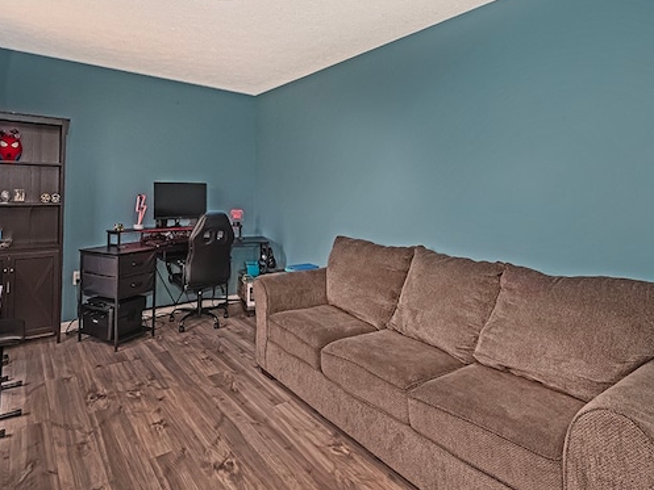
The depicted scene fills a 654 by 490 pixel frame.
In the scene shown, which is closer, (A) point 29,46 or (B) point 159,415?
(B) point 159,415

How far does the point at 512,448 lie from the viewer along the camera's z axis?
154 centimetres

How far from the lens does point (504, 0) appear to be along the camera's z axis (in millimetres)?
2526

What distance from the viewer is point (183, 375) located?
10.1ft

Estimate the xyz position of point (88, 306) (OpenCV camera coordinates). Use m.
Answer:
(-2.05, 0.53, 3.70)

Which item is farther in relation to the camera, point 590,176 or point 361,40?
point 361,40

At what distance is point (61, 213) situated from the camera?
3.52 m

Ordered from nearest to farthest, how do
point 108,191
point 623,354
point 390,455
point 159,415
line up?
point 623,354 < point 390,455 < point 159,415 < point 108,191

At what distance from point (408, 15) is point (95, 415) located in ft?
10.2

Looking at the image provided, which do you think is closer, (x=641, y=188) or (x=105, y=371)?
(x=641, y=188)

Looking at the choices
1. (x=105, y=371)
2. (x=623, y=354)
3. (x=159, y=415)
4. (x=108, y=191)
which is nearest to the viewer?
(x=623, y=354)

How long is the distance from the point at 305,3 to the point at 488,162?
1480 millimetres

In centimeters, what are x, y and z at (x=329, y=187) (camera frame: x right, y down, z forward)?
(2, -53, 399)

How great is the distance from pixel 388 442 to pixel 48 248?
3.12 meters

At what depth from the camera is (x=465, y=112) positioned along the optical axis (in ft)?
9.05

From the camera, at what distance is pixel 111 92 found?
13.4ft

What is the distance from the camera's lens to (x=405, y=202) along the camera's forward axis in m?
3.21

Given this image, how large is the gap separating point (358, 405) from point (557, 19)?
226 centimetres

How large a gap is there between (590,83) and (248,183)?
12.2 ft

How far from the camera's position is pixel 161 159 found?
444 cm

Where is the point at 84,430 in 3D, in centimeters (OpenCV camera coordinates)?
(-132, 101, 234)

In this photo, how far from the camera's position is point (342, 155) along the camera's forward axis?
12.5ft

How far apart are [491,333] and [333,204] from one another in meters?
2.12
